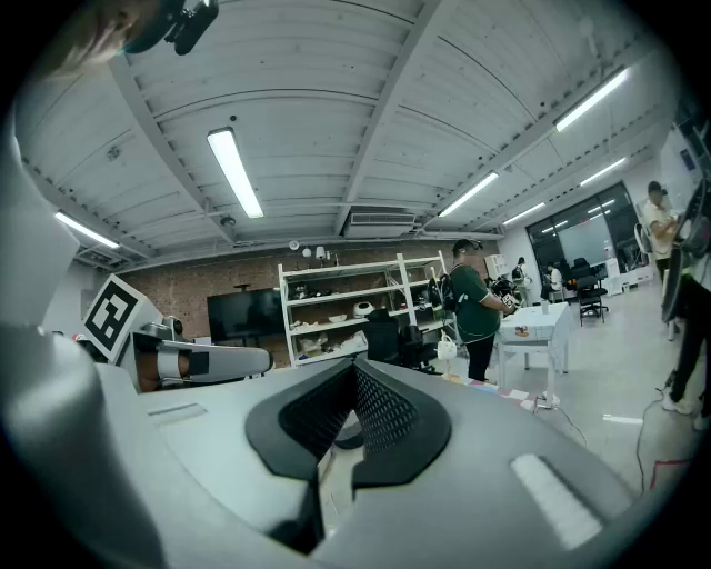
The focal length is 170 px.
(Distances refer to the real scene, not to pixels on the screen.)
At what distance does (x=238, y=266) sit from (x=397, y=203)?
3.007 m

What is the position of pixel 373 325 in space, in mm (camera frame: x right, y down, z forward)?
(233, 632, 2283)

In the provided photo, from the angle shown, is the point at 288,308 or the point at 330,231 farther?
the point at 330,231

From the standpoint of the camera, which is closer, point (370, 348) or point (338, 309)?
point (370, 348)

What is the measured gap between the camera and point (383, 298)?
3255mm

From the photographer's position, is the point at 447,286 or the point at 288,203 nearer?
the point at 447,286

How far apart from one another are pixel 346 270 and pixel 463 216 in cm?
329.8

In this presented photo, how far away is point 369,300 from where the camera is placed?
315.8 centimetres

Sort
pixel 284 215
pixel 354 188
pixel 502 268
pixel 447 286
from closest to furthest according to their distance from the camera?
1. pixel 447 286
2. pixel 354 188
3. pixel 284 215
4. pixel 502 268

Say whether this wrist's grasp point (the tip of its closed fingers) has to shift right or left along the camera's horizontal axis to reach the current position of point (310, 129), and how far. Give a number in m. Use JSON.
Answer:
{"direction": "left", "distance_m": 0.429}

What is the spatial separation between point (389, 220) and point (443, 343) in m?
2.445

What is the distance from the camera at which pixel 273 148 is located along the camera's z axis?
4.365ft

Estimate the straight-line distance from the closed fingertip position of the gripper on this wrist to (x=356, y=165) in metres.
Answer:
2.103

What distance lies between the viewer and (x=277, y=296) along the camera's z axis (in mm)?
2365

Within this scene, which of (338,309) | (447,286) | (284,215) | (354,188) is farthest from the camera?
(338,309)

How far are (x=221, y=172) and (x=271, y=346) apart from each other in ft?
8.673

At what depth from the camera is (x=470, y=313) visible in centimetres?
128.2

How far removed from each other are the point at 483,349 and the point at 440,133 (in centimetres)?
227.9

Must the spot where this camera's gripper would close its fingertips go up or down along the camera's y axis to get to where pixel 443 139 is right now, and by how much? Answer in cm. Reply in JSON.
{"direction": "up", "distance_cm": 168.9}

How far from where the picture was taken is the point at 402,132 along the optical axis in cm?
141.0

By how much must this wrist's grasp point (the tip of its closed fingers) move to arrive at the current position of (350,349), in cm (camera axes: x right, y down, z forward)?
(-9.1, 98.8, 228.6)

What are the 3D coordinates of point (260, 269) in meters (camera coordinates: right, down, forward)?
(-1.741, -0.183, 2.787)

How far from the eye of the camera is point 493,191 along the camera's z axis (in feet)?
8.549

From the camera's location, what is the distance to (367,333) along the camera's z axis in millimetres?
2292

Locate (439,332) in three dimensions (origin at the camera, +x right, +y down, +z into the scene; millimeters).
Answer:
(1787, 1158, 3354)

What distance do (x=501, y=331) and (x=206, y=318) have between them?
4.091m

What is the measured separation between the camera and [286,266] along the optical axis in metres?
2.916
